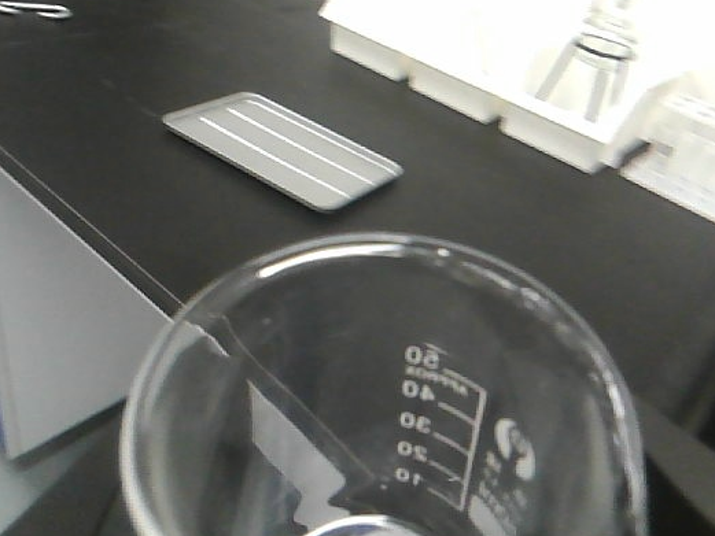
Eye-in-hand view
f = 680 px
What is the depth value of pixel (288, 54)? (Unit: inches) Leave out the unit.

40.5

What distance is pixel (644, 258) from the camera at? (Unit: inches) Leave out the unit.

29.2

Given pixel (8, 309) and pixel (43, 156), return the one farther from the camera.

pixel (8, 309)

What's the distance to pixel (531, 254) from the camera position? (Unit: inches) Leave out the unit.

27.7

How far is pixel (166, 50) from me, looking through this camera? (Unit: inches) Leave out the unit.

37.6

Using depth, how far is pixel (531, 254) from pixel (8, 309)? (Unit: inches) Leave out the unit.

29.0

